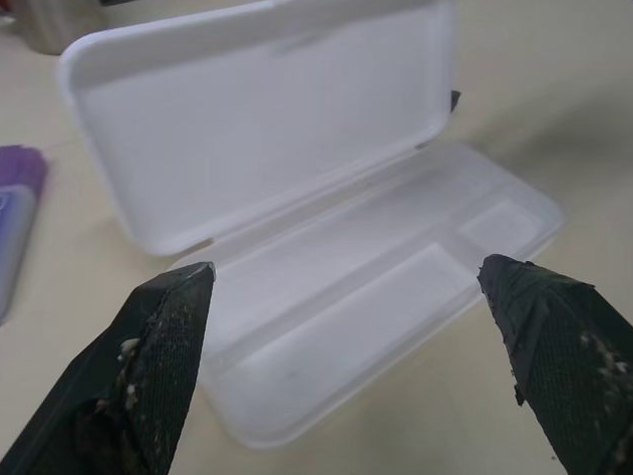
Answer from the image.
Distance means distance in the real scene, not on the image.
* **Distance (the spot at pixel (x=294, y=82), the spot at pixel (x=161, y=319)):** 163 mm
* **the spot at pixel (x=560, y=457) range from camera:** 71 mm
* **the spot at pixel (x=161, y=319) distance to camera:** 70 mm
